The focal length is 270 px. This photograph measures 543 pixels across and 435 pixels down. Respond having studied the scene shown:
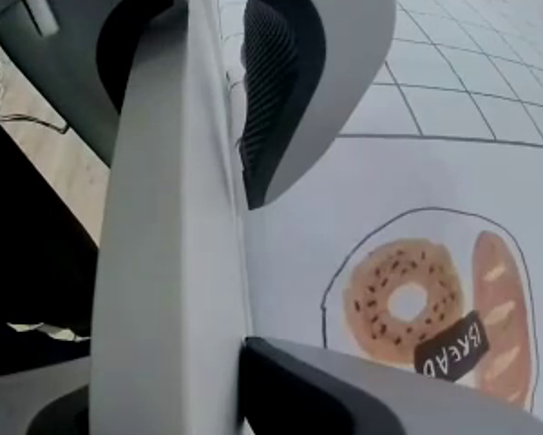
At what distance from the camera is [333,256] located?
0.442ft

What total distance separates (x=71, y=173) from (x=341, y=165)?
1.237 metres

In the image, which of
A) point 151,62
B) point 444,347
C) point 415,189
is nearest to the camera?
point 151,62

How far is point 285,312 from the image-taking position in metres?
0.122

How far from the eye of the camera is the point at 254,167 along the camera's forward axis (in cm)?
9.6

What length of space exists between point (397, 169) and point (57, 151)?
1416 millimetres

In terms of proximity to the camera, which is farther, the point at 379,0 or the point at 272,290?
the point at 272,290

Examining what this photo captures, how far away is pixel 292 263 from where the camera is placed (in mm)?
132

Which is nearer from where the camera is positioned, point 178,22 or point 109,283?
point 109,283

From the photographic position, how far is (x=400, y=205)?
14.8 cm

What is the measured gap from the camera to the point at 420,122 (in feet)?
0.577

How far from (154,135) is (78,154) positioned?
1.305 m

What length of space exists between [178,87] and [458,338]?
162 mm

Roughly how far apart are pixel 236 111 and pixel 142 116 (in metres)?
0.115

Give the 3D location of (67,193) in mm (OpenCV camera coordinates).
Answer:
(-842, -94, 939)

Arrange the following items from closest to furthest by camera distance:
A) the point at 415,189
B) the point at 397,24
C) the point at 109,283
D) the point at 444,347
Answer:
the point at 109,283 → the point at 444,347 → the point at 415,189 → the point at 397,24

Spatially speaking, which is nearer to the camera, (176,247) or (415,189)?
(176,247)

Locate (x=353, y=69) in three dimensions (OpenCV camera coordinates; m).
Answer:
(0.024, -0.040, 0.070)

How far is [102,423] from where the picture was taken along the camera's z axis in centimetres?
3.7

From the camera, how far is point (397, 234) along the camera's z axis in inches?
5.57

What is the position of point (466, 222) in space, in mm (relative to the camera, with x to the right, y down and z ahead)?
(113, 4, 147)

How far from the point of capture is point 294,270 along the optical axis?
0.131 metres

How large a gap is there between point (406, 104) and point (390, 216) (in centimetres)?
9.3
